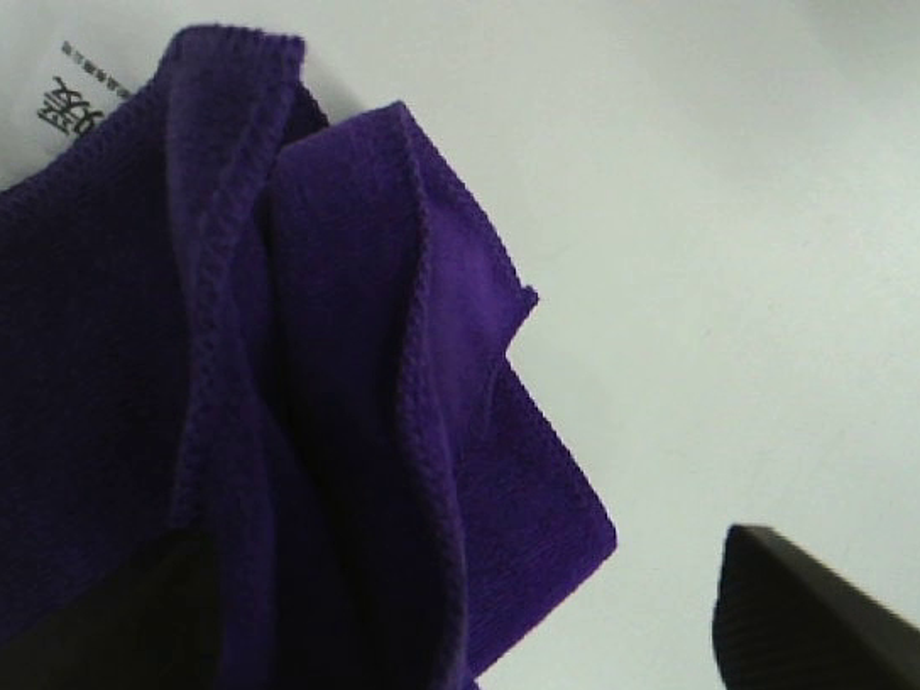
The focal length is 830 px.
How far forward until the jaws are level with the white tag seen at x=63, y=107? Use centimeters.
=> About 8 centimeters
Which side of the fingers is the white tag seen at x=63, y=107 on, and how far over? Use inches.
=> Left: 3 inches
